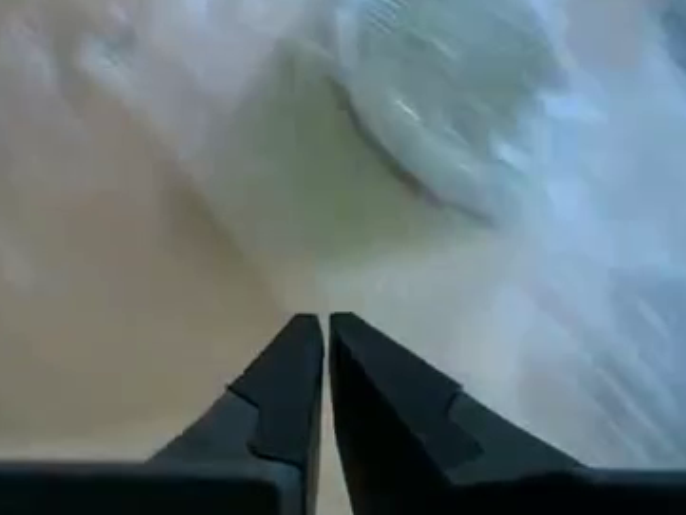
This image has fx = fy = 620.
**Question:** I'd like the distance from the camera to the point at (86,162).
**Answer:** 8.5in

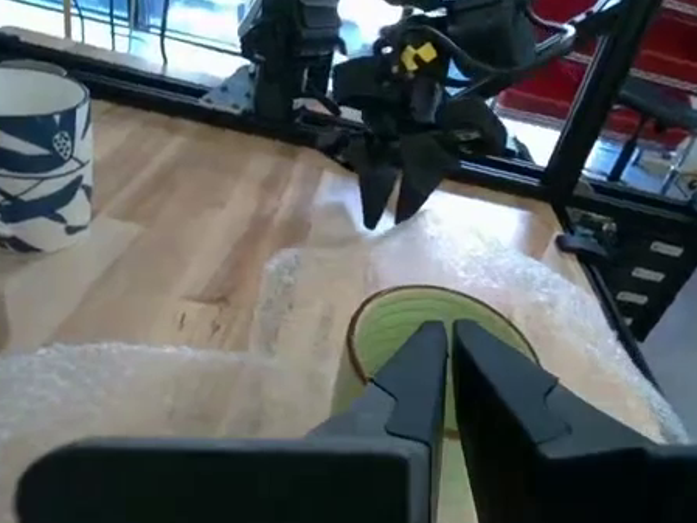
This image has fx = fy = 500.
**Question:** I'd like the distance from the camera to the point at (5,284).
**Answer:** 13.9in

